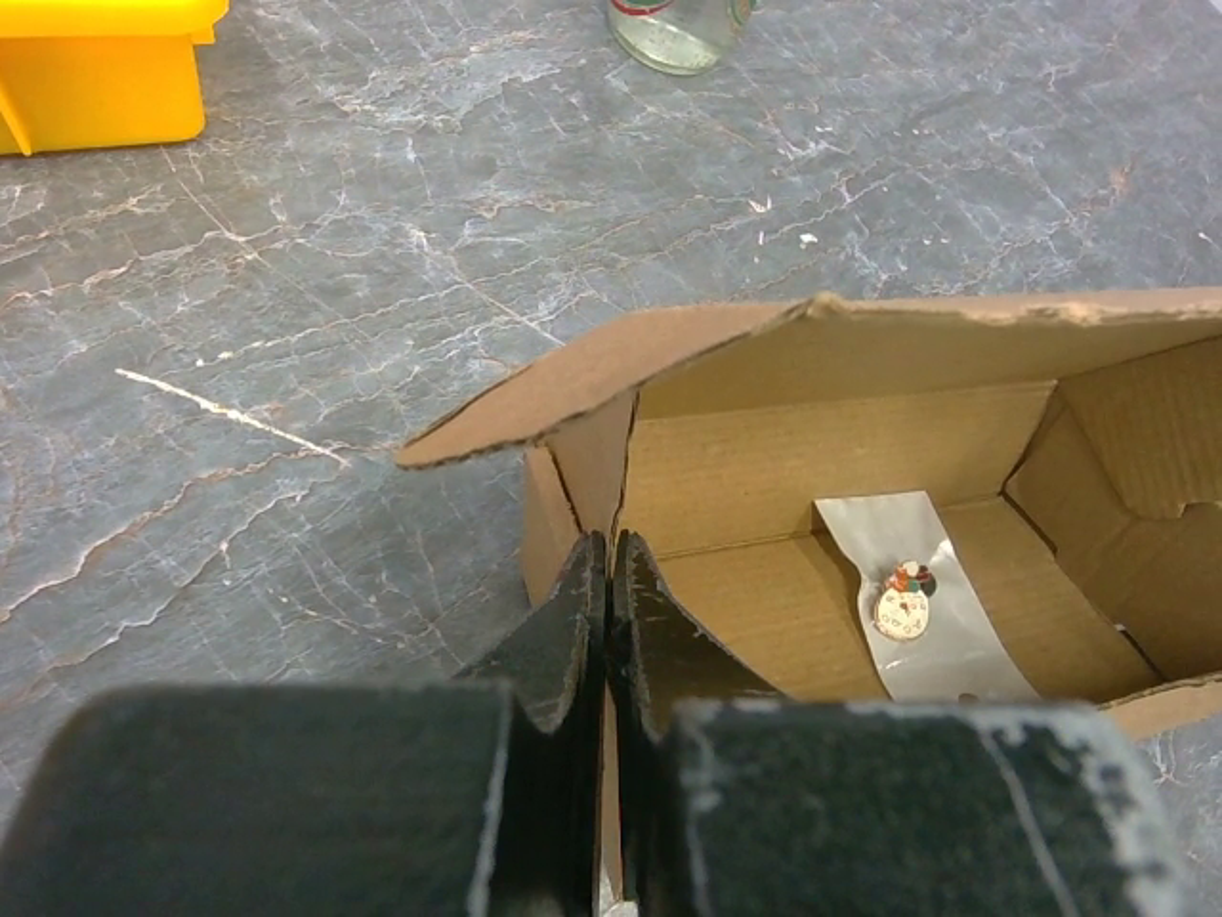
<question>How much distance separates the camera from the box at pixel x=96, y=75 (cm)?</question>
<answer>21.3</answer>
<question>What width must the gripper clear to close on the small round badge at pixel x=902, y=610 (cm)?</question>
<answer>1.5</answer>
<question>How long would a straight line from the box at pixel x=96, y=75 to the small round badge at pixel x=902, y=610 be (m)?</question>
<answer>0.280</answer>
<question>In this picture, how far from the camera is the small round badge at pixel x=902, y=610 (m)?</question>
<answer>0.219</answer>
